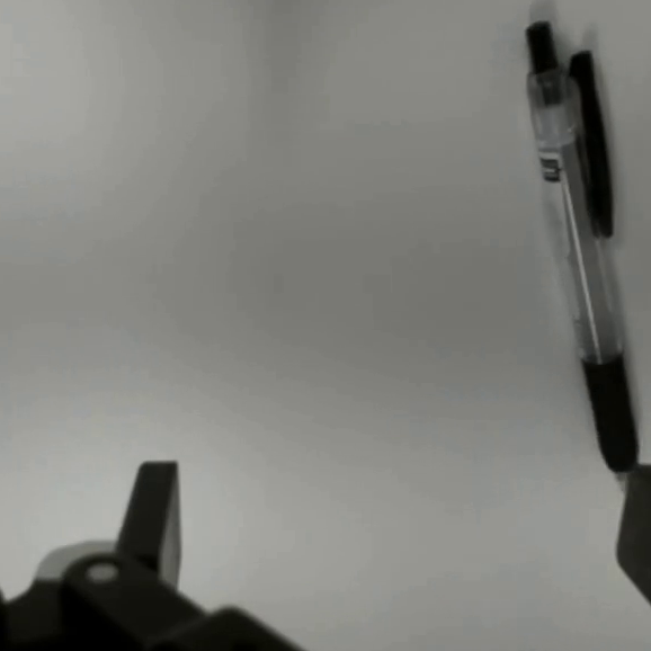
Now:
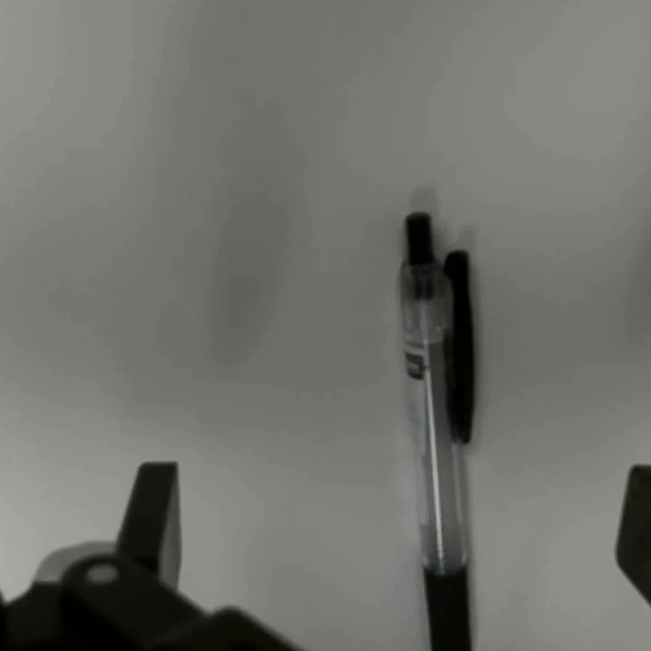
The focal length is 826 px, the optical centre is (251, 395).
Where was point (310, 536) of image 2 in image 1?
[470, 345]
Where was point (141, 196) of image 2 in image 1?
[283, 58]
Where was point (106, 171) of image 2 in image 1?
[251, 41]
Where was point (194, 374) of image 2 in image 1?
[349, 212]
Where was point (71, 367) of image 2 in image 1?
[244, 222]
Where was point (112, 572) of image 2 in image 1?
on the gripper
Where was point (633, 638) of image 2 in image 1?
out of view
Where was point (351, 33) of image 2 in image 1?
out of view
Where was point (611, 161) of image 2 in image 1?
out of view
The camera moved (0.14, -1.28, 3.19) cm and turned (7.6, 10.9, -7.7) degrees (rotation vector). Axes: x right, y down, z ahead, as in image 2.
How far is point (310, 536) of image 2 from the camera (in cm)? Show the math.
In image 1: (470, 345)
Lens distortion: small
Corrected for the turn = (470, 345) rotated by (-7.6, -10.9, 7.7) degrees = (306, 473)
Parallax in y = 473 - 536 = -63 px
Pixels from centre = 473 - 395 = 78 px
Depth = (focal length * move down - pixels from centre * move ahead) / parallax = (826 * (-1.28) - 78 * 3.19) / (-63) = (-1057.28 - 248.82) / (-63) = -1306.1 / (-63) = 20.7 cm
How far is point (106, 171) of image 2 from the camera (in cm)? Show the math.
In image 1: (251, 41)
Lens distortion: small
Corrected for the turn = (251, 41) rotated by (-7.6, -10.9, 7.7) degrees = (135, 153)
Parallax in x = 135 - 106 = 29 px
Pixels from centre = 135 - 251 = -116 px
Depth = (focal length * move right - pixels from centre * move ahead) / parallax = (826 * 0.14 - (-116) * 3.19) / 29 = (115.64 - (-370.04)) / 29 = 485.68 / 29 = 16.7 cm
